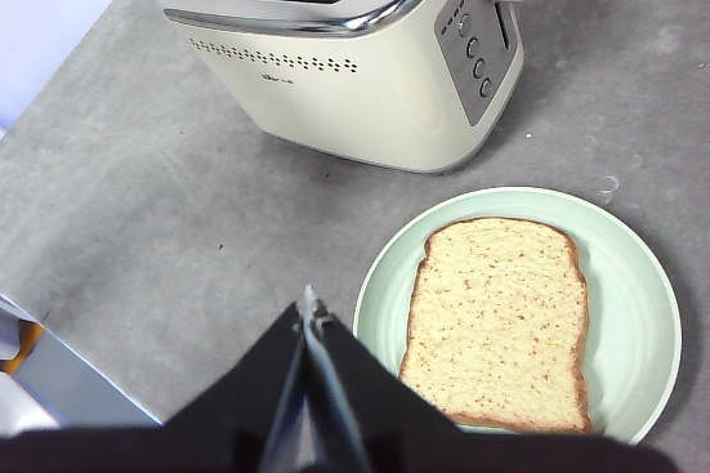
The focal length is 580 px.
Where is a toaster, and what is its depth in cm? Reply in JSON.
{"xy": [367, 45], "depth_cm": 36.2}
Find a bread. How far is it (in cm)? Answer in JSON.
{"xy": [496, 329], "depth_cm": 37.8}
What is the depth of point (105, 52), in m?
0.845
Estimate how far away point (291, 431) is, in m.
0.105
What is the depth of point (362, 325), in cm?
42.4
